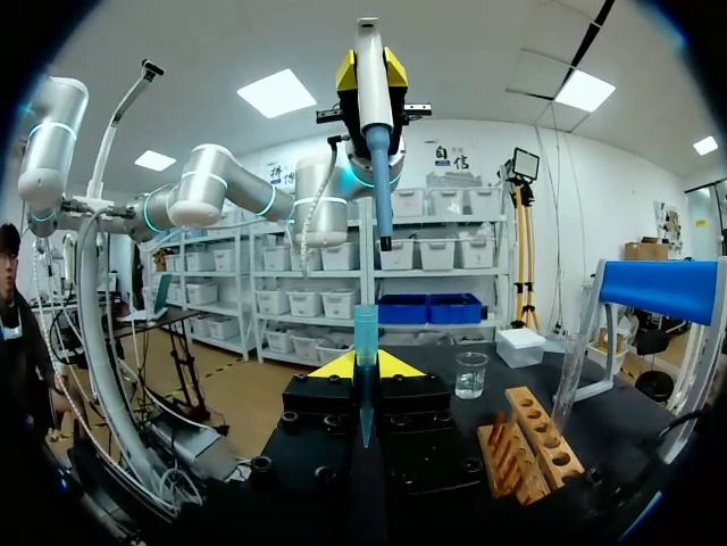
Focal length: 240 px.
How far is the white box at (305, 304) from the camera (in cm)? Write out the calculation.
Real size ~ 30.1 cm
Endpoints: (290, 304), (322, 304)
Size in pixels = 322 - 290 = 32 px
Depth = focal length * real size / size in pixels = 240 * 30.1 / 32 = 225.8 cm
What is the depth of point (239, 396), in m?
1.496
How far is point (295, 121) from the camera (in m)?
2.301
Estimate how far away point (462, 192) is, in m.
1.789
